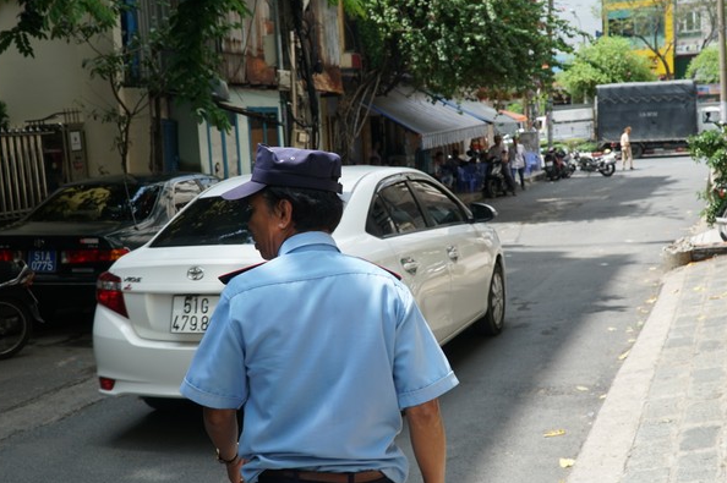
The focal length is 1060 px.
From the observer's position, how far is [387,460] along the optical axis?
8.36ft

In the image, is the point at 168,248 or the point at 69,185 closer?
the point at 168,248

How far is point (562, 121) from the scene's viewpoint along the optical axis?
56.0m

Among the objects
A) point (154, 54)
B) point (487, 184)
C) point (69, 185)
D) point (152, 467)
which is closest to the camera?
point (152, 467)

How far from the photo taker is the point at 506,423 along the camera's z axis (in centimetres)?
642

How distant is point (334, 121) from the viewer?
27.9 metres

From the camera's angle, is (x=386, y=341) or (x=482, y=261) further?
(x=482, y=261)

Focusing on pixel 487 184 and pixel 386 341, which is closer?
pixel 386 341

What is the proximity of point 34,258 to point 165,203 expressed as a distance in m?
1.40

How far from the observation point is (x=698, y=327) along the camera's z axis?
27.2 ft

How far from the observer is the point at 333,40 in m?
25.7

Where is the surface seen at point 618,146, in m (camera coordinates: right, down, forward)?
(11.19, -4.18, 46.43)

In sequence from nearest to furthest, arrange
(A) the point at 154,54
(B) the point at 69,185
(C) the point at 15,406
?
(C) the point at 15,406 < (B) the point at 69,185 < (A) the point at 154,54

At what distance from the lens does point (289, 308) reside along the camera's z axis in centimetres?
248

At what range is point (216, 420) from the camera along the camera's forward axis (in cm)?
271

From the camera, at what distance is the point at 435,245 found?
7446 mm

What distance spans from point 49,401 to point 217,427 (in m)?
5.16

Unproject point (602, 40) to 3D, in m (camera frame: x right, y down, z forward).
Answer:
(13.09, -10.98, 58.12)

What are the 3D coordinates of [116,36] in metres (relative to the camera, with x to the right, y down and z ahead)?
(-3.95, -3.29, 17.09)

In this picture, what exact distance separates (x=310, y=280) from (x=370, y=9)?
2249cm

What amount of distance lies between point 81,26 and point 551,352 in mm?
10336

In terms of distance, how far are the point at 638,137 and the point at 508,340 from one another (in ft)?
130

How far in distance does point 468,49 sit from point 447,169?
346 inches
